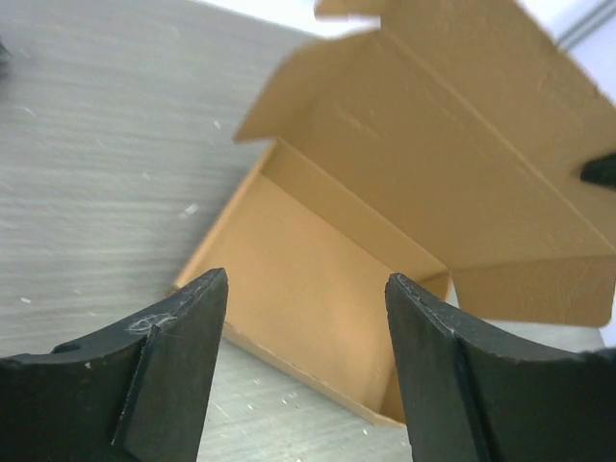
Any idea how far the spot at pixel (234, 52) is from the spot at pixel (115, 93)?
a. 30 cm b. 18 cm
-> b
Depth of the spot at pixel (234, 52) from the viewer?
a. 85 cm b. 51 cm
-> b
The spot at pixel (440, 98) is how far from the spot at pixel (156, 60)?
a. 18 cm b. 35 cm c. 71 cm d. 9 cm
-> b
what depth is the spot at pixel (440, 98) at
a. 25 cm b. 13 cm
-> a
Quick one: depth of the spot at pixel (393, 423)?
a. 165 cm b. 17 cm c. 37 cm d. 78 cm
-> c
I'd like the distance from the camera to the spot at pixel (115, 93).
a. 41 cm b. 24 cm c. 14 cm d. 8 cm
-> a
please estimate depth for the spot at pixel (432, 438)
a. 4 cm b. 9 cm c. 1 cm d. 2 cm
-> b
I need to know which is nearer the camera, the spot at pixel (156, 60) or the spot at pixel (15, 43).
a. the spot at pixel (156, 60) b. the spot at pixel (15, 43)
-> b
